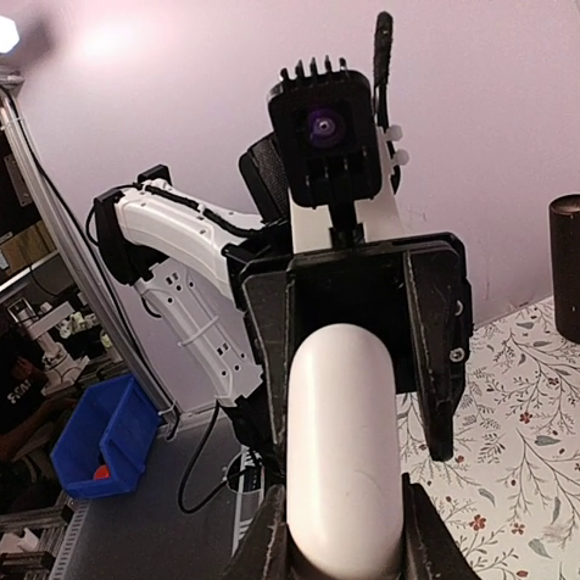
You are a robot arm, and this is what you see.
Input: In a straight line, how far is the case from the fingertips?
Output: Around 3.0 cm to the case.
